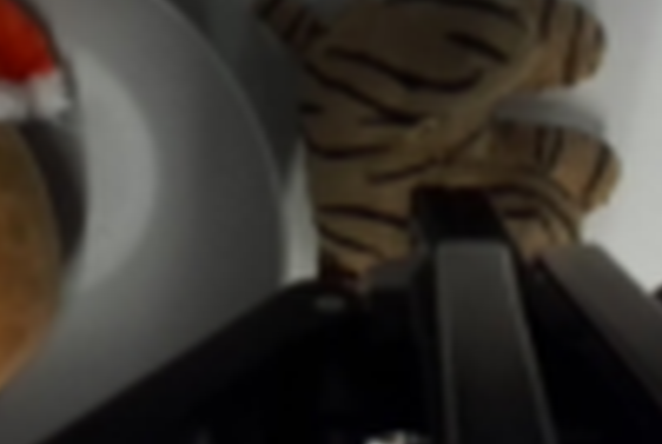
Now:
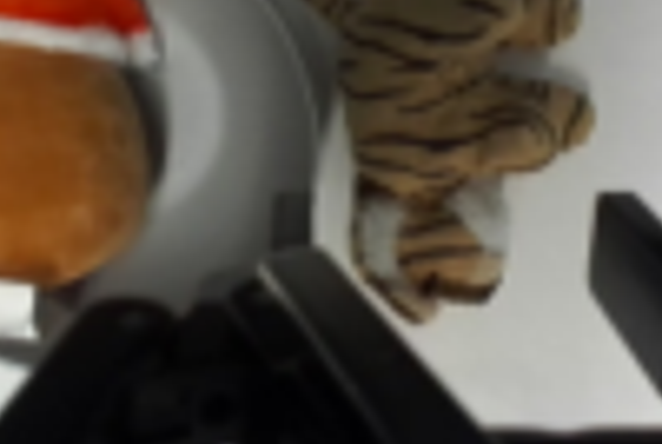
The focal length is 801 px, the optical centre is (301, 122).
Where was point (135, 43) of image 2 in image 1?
[38, 90]
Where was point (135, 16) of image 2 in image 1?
[37, 54]
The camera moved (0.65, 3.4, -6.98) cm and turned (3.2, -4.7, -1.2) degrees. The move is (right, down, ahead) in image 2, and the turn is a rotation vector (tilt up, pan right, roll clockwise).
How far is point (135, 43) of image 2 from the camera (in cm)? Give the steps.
In image 1: (38, 90)
Lens distortion: small
Without the rotation = (38, 90) rotated by (-3.2, 4.7, 1.2) degrees = (109, 130)
Parallax in y = 130 − 43 = 87 px
Pixels from centre = 130 − 122 = 8 px
Depth = (focal length × move down − pixels from centre × move ahead) ÷ parallax = (801 × 3.4 − 8 × (-6.98)) ÷ 87 = (2723.4 − (-55.84)) ÷ 87 = 2779.24 ÷ 87 = 31.9 cm
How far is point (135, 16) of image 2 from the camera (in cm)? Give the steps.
In image 1: (37, 54)
Lens distortion: small
Without the rotation = (37, 54) rotated by (-3.2, 4.7, 1.2) degrees = (110, 95)
Parallax in y = 95 − 16 = 79 px
Pixels from centre = 95 − 122 = -27 px
Depth = (focal length × move down − pixels from centre × move ahead) ÷ parallax = (801 × 3.4 − (-27) × (-6.98)) ÷ 79 = (2723.4 − 188.46) ÷ 79 = 2534.94 ÷ 79 = 32.1 cm
